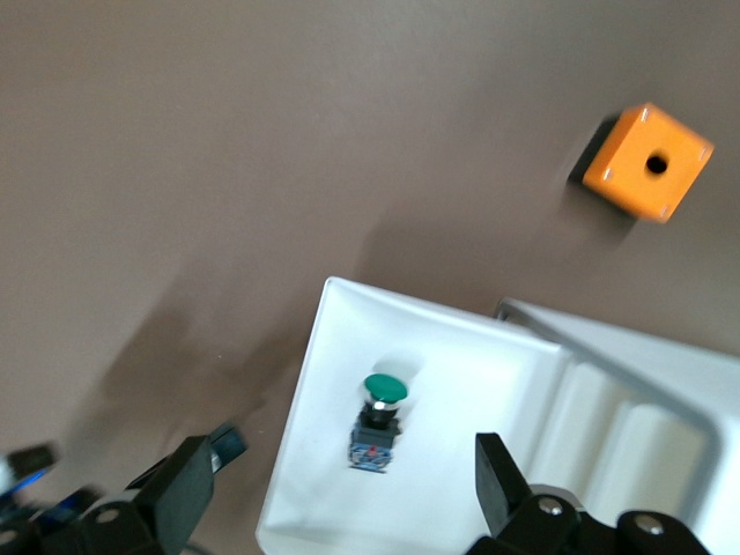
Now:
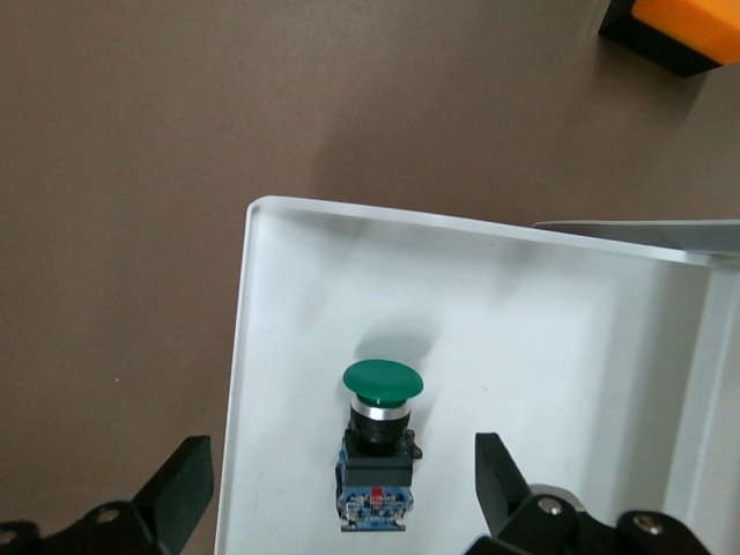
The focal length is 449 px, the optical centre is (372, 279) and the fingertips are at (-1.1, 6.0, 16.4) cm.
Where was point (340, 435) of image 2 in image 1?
[357, 413]
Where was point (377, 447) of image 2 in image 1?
[377, 424]
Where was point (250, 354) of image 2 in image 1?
[313, 360]
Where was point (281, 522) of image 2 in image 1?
[315, 457]
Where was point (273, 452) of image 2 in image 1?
[317, 417]
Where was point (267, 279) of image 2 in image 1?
[330, 321]
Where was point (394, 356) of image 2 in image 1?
[395, 374]
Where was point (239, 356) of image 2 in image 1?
[307, 361]
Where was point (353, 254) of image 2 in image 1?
[382, 315]
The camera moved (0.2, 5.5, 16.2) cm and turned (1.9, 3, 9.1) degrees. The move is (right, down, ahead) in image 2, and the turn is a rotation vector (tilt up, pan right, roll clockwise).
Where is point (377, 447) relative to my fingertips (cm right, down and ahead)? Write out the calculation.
In image 1: (377, 424)
Lens distortion: small
With the camera's turn undone = (377, 424) rotated by (-1.9, -3, -9.1) degrees = (378, 440)
Shift in y = 440 - 447 = -7 px, too small to triangulate
Estimated depth ≈ 21.2 cm
Right of the camera = (x - centre x) × depth / focal length = (377 - 372) × 21.2 / 449 = 0.2 cm
Down from the camera = (y - centre y) × depth / focal length = (447 - 279) × 21.2 / 449 = 7.9 cm
Offset = (right, down, depth) - fingertips = (0.2, 7.9, 21.2) - (-1.1, 6.0, 16.4) = (1.3, 1.9, 4.8) cm
Between the fingers? no
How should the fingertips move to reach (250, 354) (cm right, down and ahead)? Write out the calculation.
In image 1: (313, 360)
Lens distortion: small
With the camera's turn undone = (313, 360) rotated by (-1.9, -3, -9.1) degrees = (303, 386)
Shift in x = 303 - 250 = 53 px
Pixels from centre = 303 - 372 = -69 px
Depth = (focal length × move right - pixels from centre × move ahead) / shift = (449 × 0.2 - (-69) × 16.2) / 53 = (89.8 - (-1117.8)) / 53 = 1207.6 / 53 = 22.8 cm
Right of the camera = (x - centre x) × depth / focal length = (250 - 372) × 22.8 / 449 = -6.2 cm
Down from the camera = (y - centre y) × depth / focal length = (354 - 279) × 22.8 / 449 = 3.8 cm
Offset = (right, down, depth) - fingertips = (-6.2, 3.8, 22.8) - (-1.1, 6.0, 16.4) = (-5.1, -2.2, 6.4) cm
Between the fingers? no
